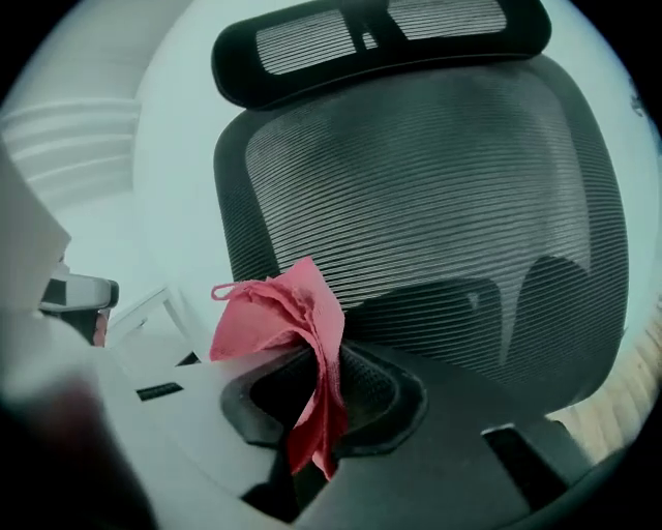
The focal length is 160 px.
Input: How far away does point (392, 303) sit from the point where this was shot in metres? Just the number.
Output: 0.115
Input: For this image, determine the depth of point (331, 303). Give it in metres. Just the number.
Output: 0.101
Input: How far off is point (418, 207) from whoever took this picture in metres? Just the number.
Output: 0.107
Input: How far does the camera sit from point (391, 362) in metres? Just the number.
Output: 0.065
Input: Between point (288, 374) and point (231, 214), which is at greater depth?
Output: point (231, 214)
Input: How far off is point (364, 229) from whoever took this picture in metres? Just the number.
Output: 0.128
